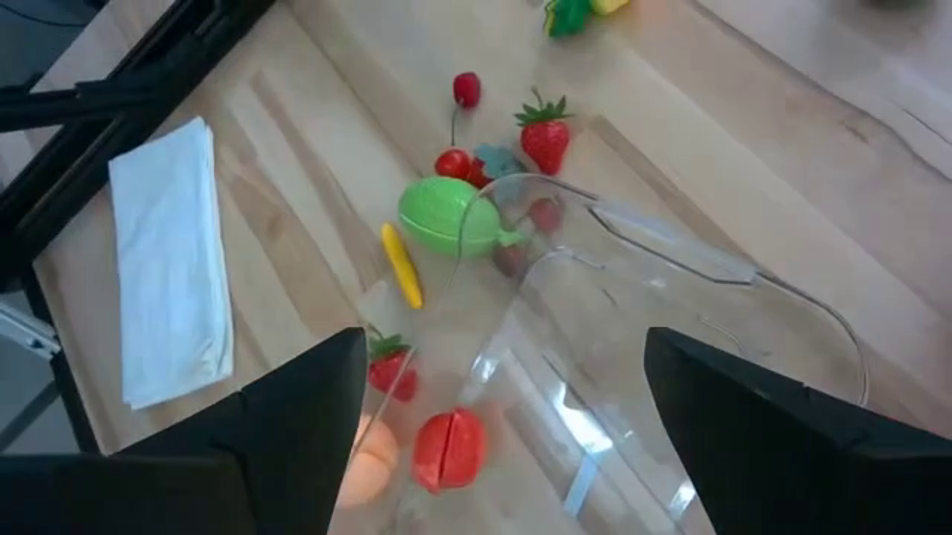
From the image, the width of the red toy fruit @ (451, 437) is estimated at 4.5 centimeters.
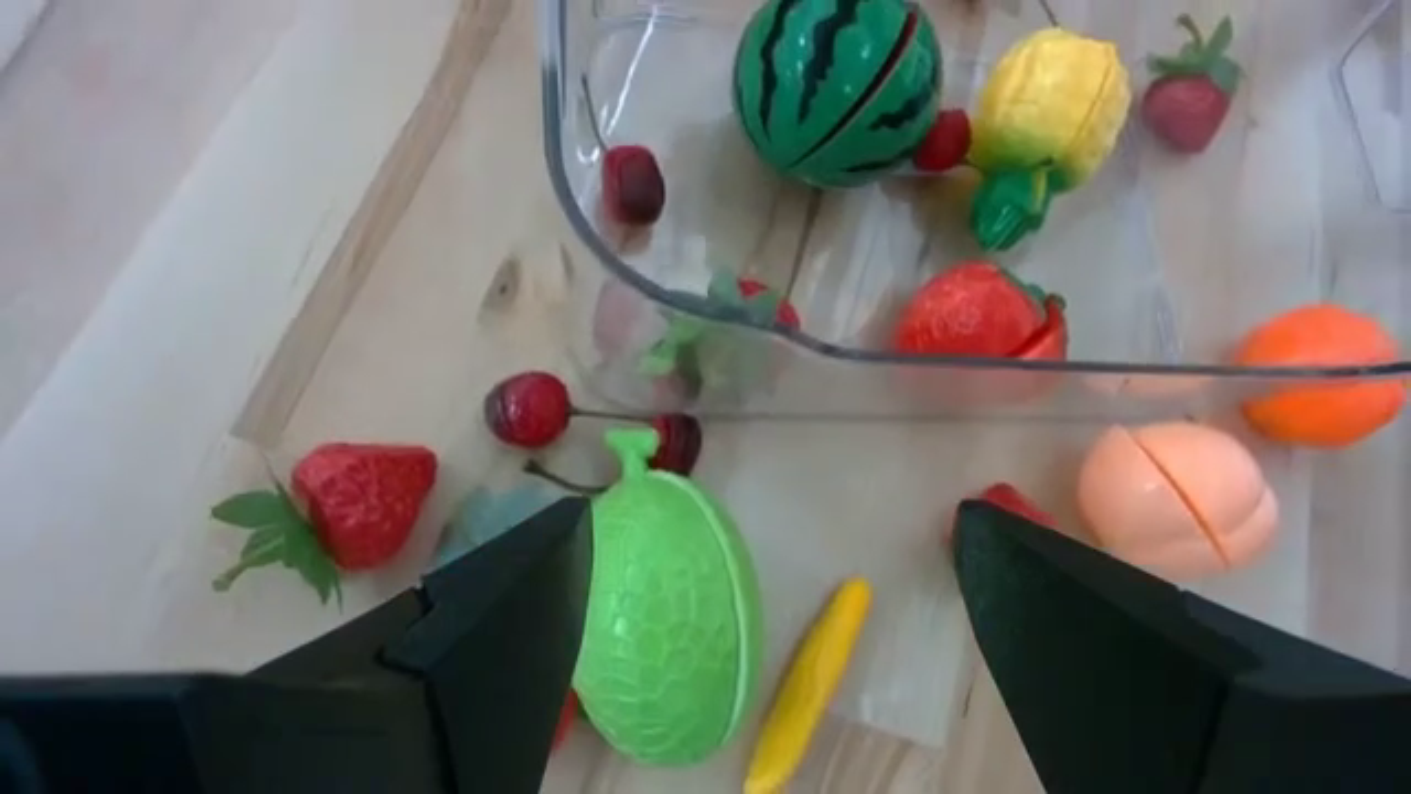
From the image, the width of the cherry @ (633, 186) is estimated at 1.9 centimeters.
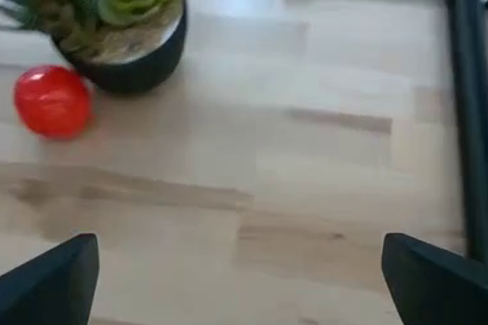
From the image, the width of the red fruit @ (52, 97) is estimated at 5.3 centimeters.
